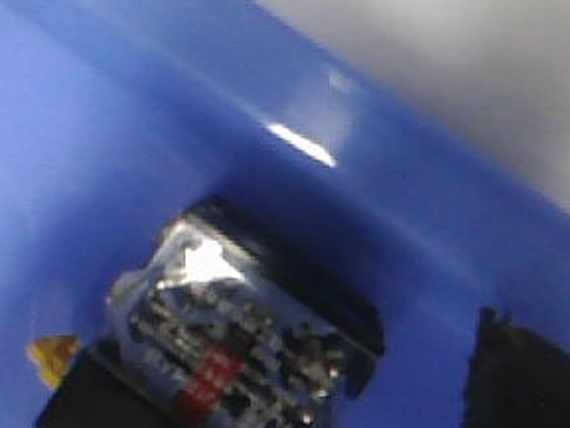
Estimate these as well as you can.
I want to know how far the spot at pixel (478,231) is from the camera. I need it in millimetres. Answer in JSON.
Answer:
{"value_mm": 128}
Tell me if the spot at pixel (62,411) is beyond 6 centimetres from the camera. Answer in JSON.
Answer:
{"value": true}
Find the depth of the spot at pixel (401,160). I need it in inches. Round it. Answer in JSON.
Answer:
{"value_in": 5}
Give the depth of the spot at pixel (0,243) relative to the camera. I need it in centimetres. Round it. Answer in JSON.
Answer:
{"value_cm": 16}
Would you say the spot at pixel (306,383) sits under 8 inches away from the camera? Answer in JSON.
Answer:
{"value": true}
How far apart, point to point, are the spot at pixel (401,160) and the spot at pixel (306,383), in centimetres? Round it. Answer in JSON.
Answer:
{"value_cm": 3}
